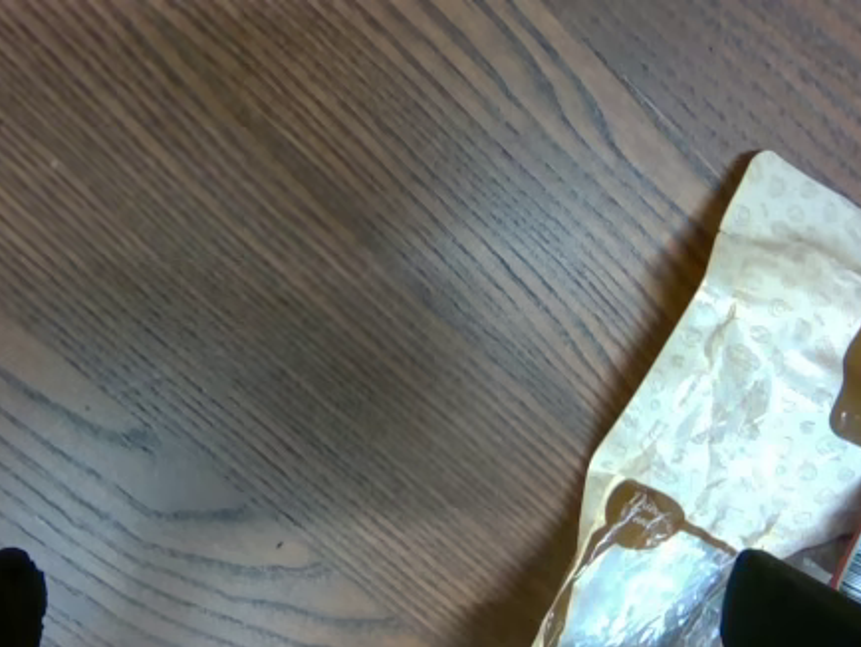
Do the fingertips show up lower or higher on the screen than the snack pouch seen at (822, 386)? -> In the photo, the fingertips appear lower than the snack pouch seen at (822, 386).
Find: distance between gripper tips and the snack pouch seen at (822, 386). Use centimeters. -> I'd put it at 14.3 centimeters.
